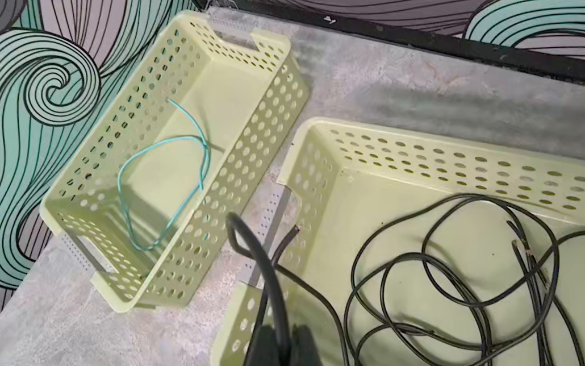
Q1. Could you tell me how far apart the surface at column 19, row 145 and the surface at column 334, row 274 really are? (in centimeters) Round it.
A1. 45 centimetres

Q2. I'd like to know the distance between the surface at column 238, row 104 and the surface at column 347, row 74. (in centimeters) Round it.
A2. 15 centimetres

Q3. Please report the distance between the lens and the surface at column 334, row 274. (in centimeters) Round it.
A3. 37 centimetres

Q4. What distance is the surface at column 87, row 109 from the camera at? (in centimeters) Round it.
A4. 56 centimetres

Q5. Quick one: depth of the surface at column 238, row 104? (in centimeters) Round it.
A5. 49 centimetres

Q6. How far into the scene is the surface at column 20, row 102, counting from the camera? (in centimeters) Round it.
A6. 49 centimetres

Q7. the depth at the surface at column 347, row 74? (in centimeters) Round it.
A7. 45 centimetres

